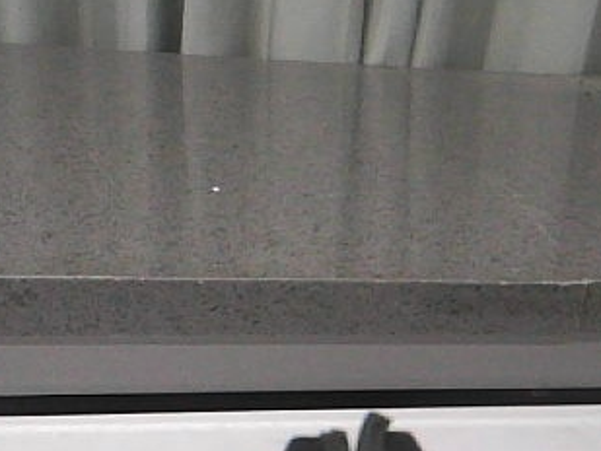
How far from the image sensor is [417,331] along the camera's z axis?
59.6cm

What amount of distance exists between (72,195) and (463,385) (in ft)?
1.00

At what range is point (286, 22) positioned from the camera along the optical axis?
115.5cm

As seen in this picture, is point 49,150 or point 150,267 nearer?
point 150,267

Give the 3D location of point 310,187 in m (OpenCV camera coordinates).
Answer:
(0.008, -0.029, 0.731)

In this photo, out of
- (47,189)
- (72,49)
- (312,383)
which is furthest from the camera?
(72,49)

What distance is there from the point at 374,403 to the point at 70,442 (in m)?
0.20

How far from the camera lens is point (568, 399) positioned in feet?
2.16

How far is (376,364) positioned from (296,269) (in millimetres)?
89

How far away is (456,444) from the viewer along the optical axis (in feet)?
1.93

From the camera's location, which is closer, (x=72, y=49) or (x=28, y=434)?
(x=28, y=434)

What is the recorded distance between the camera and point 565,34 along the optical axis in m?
1.21

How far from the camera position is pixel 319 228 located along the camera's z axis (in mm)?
655

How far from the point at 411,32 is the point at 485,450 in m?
0.70

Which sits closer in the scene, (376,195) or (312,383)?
(312,383)

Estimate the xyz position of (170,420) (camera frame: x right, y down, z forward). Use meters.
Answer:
(-0.082, 0.123, 0.599)

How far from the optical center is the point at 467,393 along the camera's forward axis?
63.8 centimetres

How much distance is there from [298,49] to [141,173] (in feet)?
1.56

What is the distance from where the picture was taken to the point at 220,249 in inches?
24.02

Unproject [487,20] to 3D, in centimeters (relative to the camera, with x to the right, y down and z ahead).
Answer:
(23.8, -26.1, 122.2)

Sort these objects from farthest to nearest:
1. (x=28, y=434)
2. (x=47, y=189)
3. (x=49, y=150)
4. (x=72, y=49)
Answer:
(x=72, y=49)
(x=49, y=150)
(x=47, y=189)
(x=28, y=434)

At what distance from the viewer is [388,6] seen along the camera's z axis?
3.783ft

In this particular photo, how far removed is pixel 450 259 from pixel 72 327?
0.24 m
